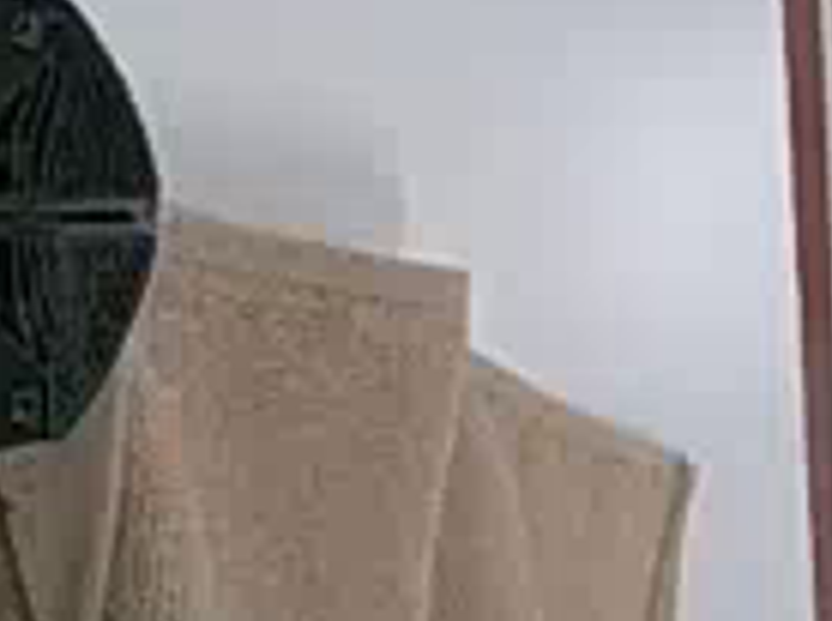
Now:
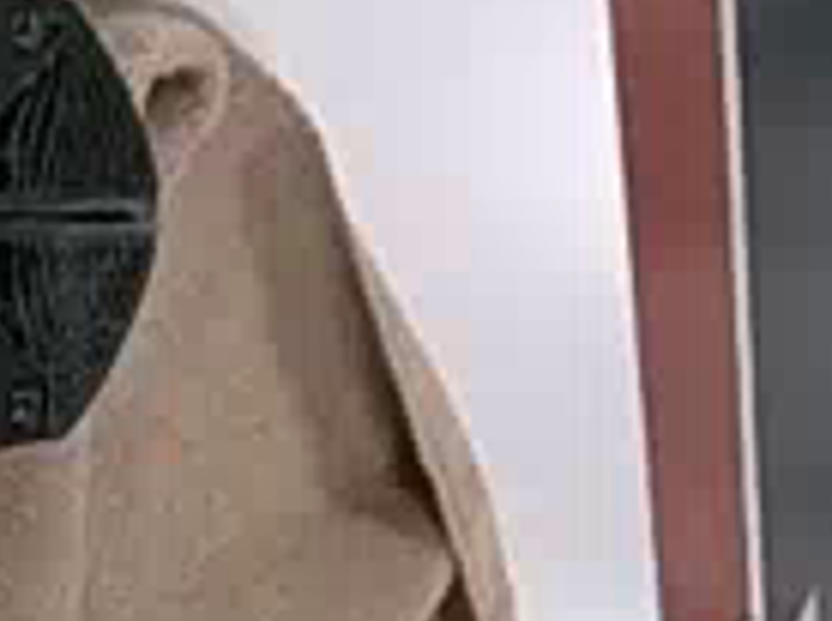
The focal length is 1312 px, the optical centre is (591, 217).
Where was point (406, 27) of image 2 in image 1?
[602, 135]
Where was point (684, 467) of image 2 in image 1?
hidden
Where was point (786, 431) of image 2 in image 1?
out of view
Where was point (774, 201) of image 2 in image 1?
out of view
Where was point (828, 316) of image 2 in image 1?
out of view
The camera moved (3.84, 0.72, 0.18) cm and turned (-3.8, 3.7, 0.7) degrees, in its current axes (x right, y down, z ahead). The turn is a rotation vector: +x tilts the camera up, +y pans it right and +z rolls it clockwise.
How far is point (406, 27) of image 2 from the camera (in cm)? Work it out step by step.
Same point in image 1: (602, 135)
Lens distortion: small
Corrected for the turn = (602, 135) rotated by (3.8, -3.7, -0.7) degrees = (515, 47)
Disparity in x = 515 − 406 = 109 px
Pixels from centre = 515 − 591 = -76 px
Depth = (focal length × move right − pixels from centre × move ahead) ÷ disparity = (1312 × 3.84 − (-76) × 0.18) ÷ 109 = (5038.08 − (-13.68)) ÷ 109 = 5051.76 ÷ 109 = 46.3 cm
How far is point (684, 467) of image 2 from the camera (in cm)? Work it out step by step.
Same point in image 1: hidden, so can't triangulate
Estimated depth ≈ 317.0 cm
